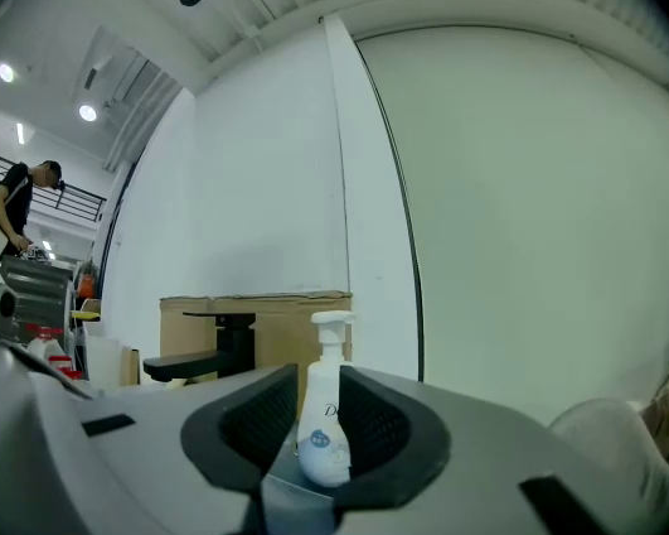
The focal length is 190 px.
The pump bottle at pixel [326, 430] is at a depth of 4.9 in.
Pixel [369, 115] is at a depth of 13.4 in.
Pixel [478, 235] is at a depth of 16.3 in.
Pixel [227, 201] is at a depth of 19.0 in.
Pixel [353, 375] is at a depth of 3.7 in.
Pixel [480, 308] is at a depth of 15.0 in.
